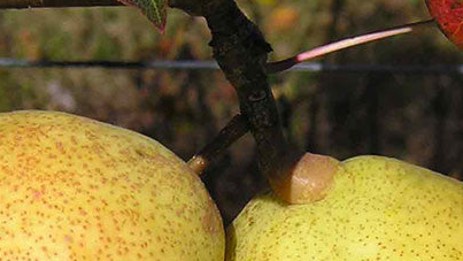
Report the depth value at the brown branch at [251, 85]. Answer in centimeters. Depth: 32.3 cm.
